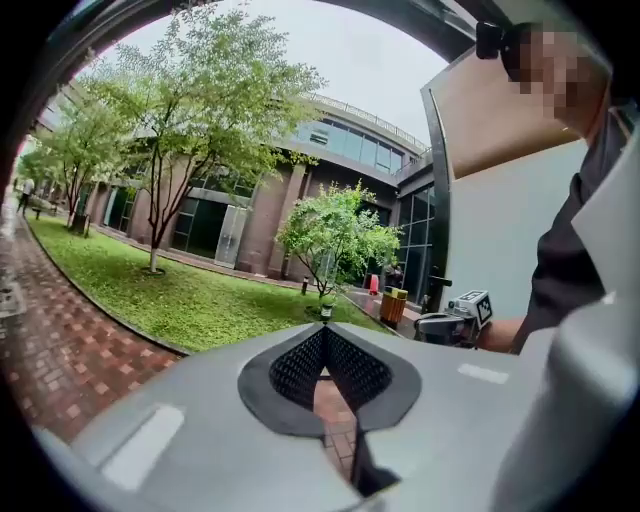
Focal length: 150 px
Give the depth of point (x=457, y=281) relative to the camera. about 0.47 m
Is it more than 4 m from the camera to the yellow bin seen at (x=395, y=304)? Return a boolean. false
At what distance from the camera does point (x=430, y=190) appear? about 5.42 m
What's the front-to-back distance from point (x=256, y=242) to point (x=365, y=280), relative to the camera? about 1.11 m
